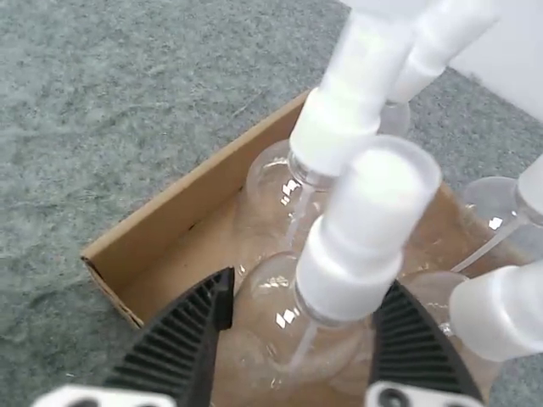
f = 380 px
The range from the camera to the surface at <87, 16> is 0.33m.
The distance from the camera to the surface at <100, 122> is 0.29m.
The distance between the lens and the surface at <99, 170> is 0.28m.
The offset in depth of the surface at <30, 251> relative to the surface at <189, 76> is -0.09m.
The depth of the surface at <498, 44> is 0.40m.
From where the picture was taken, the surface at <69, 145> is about 0.28m away.
